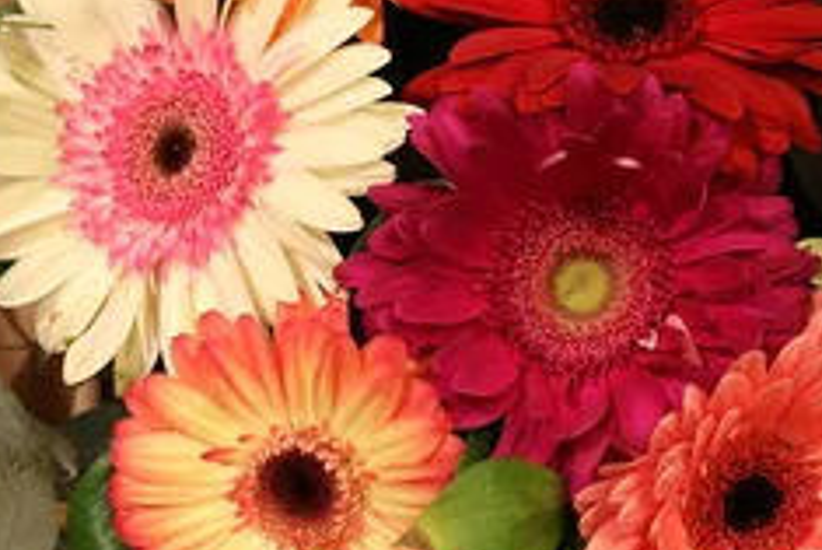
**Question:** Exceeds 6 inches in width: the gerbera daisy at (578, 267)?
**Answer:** no

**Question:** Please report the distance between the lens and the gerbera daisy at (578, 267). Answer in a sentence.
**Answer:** It's roughly 19.2 inches from the lens.

